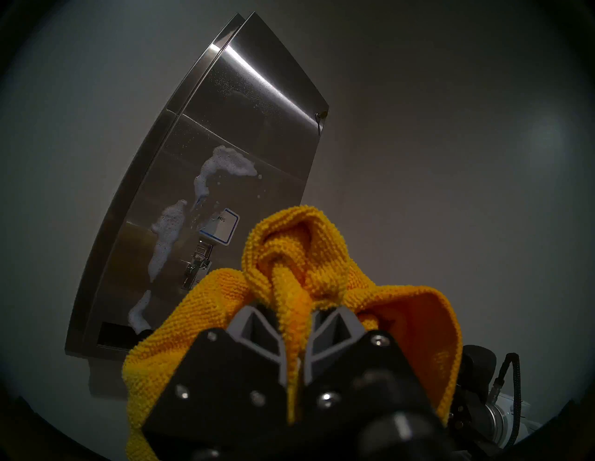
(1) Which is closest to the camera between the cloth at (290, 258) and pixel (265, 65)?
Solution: cloth at (290, 258)
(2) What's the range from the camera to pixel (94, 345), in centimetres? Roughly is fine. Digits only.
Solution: 24
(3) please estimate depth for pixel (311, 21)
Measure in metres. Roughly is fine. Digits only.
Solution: 0.61
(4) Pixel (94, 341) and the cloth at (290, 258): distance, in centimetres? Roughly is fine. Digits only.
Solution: 32
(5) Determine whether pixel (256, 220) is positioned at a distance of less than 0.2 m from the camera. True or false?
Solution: false
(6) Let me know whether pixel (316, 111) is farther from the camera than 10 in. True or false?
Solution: true
